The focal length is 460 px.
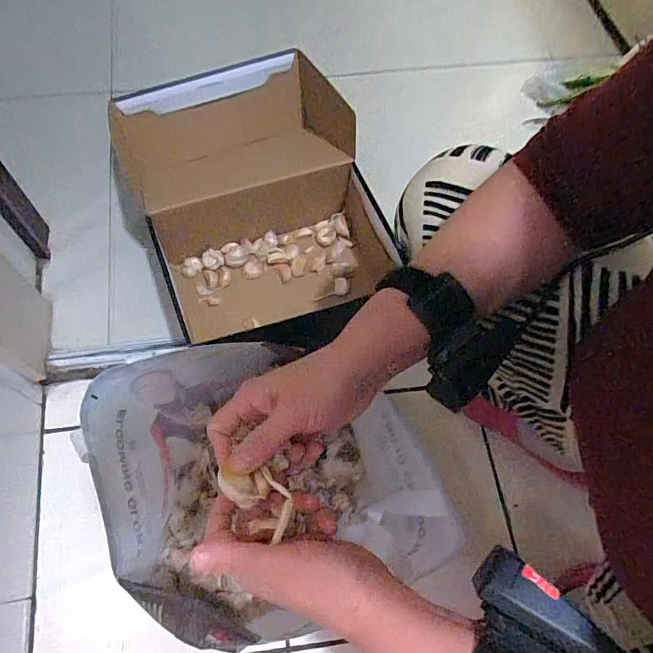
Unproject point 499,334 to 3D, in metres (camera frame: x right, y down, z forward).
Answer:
(0.116, 0.008, 0.330)

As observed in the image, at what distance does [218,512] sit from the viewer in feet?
0.953

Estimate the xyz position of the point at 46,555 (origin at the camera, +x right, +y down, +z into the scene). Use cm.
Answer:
(-35.1, 28.7, 52.1)

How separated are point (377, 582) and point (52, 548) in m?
0.489

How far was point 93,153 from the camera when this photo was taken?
2.280ft

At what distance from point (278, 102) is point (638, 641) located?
76.1cm

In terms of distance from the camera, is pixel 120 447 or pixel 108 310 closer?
pixel 120 447

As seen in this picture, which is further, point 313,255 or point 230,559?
point 313,255

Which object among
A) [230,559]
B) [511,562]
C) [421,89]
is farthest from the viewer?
[421,89]

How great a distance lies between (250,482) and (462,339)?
0.171 meters

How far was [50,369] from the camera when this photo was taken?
0.583 meters

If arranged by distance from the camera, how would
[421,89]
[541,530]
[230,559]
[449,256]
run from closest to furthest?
[230,559] < [449,256] < [541,530] < [421,89]

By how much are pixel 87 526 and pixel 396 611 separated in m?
0.478

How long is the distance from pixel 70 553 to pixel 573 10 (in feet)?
5.232

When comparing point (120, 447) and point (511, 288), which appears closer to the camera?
point (511, 288)

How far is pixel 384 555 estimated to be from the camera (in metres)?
0.490

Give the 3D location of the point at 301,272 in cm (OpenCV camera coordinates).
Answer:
(-4.0, -7.4, 68.3)

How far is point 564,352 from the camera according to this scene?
39.2 centimetres

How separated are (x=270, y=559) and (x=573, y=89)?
0.933 m

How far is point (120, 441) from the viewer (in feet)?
1.444

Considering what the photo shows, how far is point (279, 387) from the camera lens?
0.974 ft

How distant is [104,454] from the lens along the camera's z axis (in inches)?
15.69

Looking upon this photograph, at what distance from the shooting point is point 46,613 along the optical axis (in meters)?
0.495
